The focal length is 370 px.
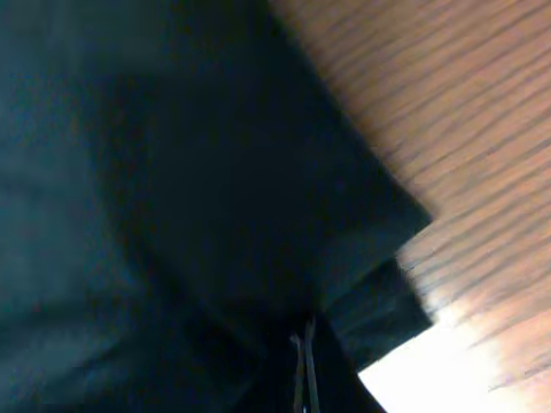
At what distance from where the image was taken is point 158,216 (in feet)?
0.35

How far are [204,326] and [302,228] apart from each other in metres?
0.04

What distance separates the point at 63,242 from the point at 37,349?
35 millimetres

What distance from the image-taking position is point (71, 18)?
0.10 m

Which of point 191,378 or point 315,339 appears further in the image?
point 191,378

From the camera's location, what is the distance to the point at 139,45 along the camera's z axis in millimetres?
96

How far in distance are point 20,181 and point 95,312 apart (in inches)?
1.66

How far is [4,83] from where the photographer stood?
0.10 m

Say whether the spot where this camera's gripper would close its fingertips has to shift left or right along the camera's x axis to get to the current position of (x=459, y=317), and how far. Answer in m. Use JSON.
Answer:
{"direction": "right", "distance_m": 0.048}

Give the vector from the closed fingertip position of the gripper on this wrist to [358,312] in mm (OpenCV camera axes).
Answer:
(18, -4, 12)

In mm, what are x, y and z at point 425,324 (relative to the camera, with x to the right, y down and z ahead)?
(44, 35, 106)

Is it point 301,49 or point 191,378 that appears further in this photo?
point 191,378

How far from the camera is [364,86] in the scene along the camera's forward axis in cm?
9.5

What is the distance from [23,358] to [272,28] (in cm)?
12.0

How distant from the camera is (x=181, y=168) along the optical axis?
103 mm

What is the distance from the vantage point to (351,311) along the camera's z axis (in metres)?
0.11

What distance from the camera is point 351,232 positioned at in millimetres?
103

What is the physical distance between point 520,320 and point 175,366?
0.10 m

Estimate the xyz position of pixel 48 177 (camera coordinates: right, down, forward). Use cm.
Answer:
(-6.2, -0.8, 10.6)

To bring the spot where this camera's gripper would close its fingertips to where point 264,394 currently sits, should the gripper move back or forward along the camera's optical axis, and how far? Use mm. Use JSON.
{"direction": "back", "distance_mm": 37}

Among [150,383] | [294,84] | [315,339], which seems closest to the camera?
[315,339]

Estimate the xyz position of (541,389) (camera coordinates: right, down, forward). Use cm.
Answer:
(8.2, 5.6, 10.8)

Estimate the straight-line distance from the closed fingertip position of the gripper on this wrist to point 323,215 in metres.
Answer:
0.03

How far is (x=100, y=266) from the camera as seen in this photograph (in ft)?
0.36

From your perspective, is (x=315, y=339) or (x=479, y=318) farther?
(x=479, y=318)

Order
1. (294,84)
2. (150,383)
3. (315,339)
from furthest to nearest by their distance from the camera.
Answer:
1. (150,383)
2. (294,84)
3. (315,339)
